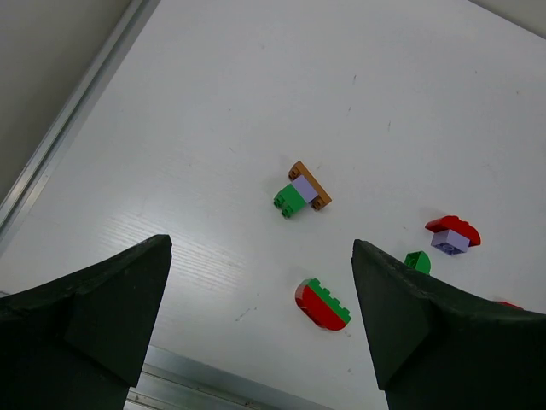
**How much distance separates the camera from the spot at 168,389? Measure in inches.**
14.0

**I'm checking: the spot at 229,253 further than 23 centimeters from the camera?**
yep

